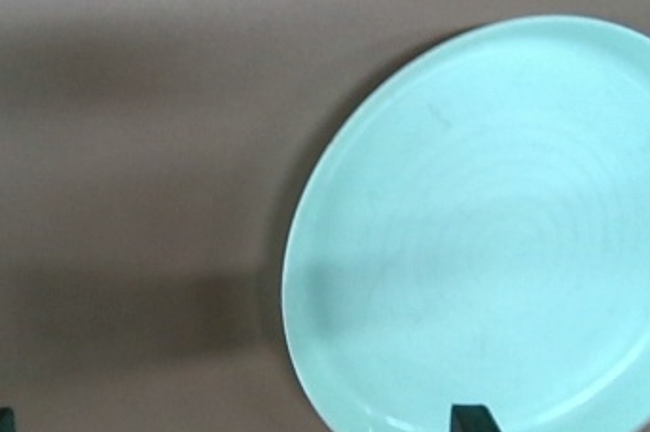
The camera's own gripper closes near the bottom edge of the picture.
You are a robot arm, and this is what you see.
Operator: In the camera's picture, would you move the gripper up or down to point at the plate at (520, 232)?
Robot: Up.
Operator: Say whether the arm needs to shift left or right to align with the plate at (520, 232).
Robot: Right.
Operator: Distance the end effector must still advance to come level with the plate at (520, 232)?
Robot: 11.5 centimeters.
